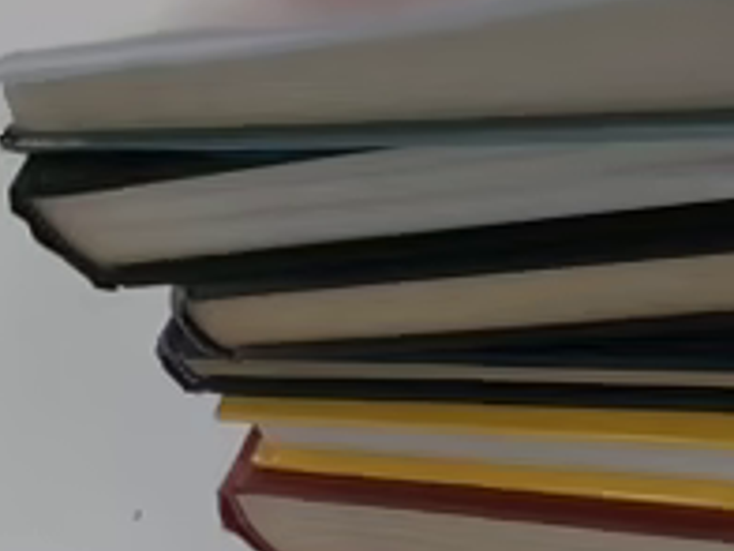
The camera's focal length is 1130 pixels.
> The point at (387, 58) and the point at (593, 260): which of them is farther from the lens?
point at (593, 260)
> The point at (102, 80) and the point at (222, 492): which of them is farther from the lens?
point at (222, 492)
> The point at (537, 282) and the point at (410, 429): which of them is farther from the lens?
point at (410, 429)
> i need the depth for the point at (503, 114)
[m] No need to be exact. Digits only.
0.16
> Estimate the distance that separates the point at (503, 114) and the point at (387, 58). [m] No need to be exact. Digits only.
0.02
